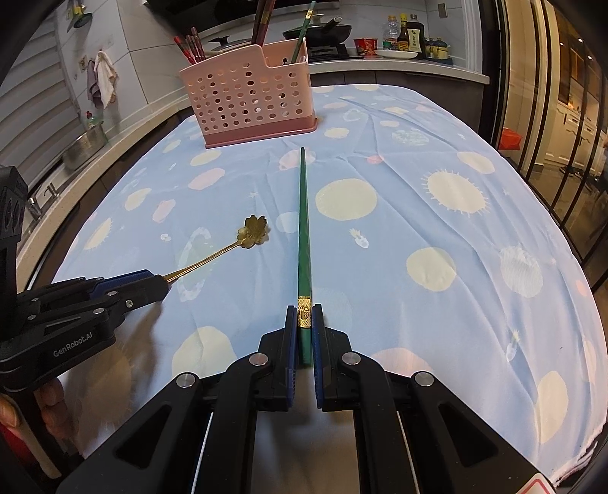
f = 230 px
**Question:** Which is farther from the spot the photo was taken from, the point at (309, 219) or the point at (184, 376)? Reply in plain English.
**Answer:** I think the point at (309, 219).

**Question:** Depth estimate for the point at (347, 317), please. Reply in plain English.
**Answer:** Somewhere near 12.6 cm.

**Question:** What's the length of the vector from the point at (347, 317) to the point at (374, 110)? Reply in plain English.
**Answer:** They're about 37.4 cm apart.

